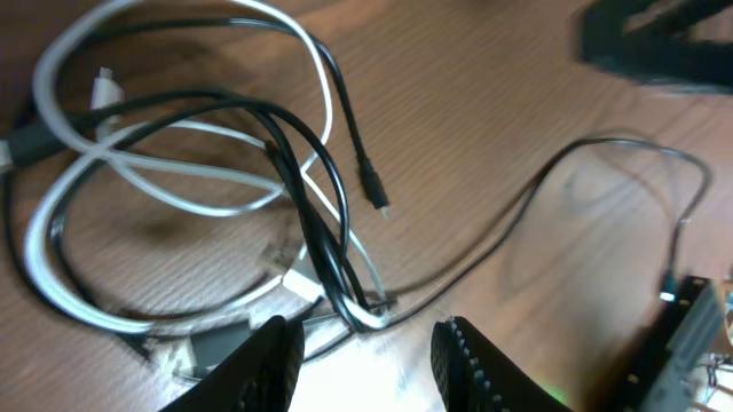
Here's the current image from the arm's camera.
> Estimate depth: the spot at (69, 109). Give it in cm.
16 cm
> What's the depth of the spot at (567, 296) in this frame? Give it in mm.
318 mm
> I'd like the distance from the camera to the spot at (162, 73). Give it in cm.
17 cm
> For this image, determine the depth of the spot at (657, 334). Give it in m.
0.38 m
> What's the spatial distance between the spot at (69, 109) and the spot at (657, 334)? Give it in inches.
20 in
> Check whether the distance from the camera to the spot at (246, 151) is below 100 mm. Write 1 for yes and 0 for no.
0
